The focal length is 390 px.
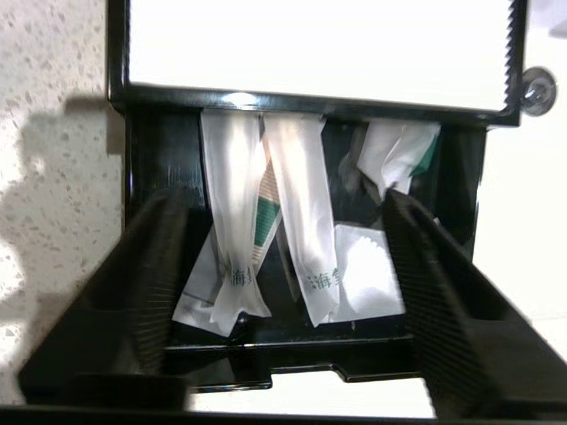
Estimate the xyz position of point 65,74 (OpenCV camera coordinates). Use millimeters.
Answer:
(-129, -82, 217)

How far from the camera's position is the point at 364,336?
0.271m

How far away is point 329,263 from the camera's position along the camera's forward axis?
0.229 m

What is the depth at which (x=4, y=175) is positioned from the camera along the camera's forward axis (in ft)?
0.691

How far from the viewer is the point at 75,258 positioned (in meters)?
0.224

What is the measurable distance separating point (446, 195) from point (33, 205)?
10.29 inches

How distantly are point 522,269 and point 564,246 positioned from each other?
44mm

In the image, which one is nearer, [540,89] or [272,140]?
[272,140]

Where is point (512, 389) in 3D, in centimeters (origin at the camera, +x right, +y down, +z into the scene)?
(4.0, 3.1, 6.9)

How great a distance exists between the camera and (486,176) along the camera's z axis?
0.304 metres

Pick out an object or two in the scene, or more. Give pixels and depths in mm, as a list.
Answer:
- packets [300,236]: 226 mm

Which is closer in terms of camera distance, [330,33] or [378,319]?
[330,33]

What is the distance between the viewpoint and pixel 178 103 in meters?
0.172

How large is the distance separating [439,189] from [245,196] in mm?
137

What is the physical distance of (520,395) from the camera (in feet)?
0.224

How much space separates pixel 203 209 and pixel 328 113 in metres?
0.097

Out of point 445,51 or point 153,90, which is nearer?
point 153,90

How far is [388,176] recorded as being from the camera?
23.0cm
